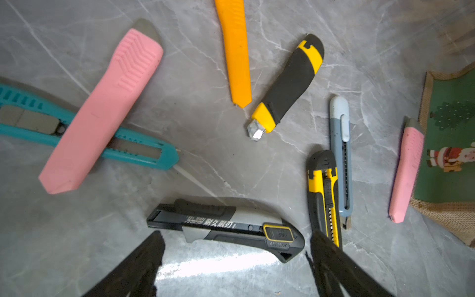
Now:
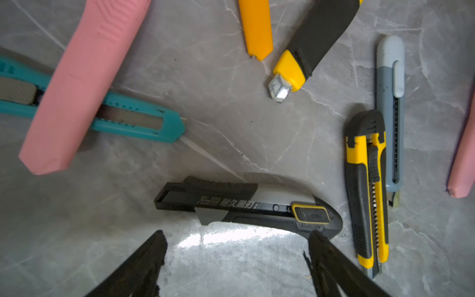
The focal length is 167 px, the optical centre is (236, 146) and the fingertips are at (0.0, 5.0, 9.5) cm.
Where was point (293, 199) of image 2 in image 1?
[265, 220]
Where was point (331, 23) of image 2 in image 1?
[294, 85]
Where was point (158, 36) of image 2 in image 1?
[163, 85]
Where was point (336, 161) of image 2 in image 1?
[300, 189]
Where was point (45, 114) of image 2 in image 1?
[66, 144]
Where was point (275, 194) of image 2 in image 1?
[250, 216]
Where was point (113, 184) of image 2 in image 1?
[111, 204]
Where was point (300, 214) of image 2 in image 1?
[269, 233]
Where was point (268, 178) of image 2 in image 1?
[245, 202]
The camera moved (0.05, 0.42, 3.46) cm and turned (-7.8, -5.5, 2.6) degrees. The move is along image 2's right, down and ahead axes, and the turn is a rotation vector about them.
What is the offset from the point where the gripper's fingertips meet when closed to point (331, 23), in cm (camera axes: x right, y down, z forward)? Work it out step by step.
Match in image 1: (294, 85)
Lens distortion: small
Corrected for the turn = (294, 85) rotated by (7.8, 5.5, -2.6) degrees = (313, 51)
Shift in y = 51 - 23 = 28 px
Pixels from centre = 51 - 146 = -95 px
Depth = (focal length × move down - pixels from centre × move ahead) / shift = (167 × 0.42 - (-95) × 3.46) / 28 = (70.14 - (-328.7)) / 28 = 398.84 / 28 = 14.2 cm
Right of the camera ≈ 8.2 cm
Down from the camera ≈ -9.9 cm
From the fingertips = (right, down, depth) - fingertips = (8.2, -9.9, 14.2) - (0.0, 5.0, 9.5) = (8.2, -14.9, 4.7) cm
Between the fingers? no
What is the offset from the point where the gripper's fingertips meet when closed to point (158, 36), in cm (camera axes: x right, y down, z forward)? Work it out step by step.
Match in image 1: (163, 85)
Lens distortion: small
Corrected for the turn = (163, 85) rotated by (7.8, 5.5, -2.6) degrees = (175, 64)
Shift in y = 64 - 36 = 28 px
Pixels from centre = 64 - 146 = -82 px
Depth = (focal length × move down - pixels from centre × move ahead) / shift = (167 × 0.42 - (-82) × 3.46) / 28 = (70.14 - (-283.72)) / 28 = 353.86 / 28 = 12.6 cm
Right of the camera ≈ -5.9 cm
Down from the camera ≈ -7.8 cm
From the fingertips = (right, down, depth) - fingertips = (-5.9, -7.8, 12.6) - (0.0, 5.0, 9.5) = (-5.9, -12.8, 3.1) cm
Between the fingers? no
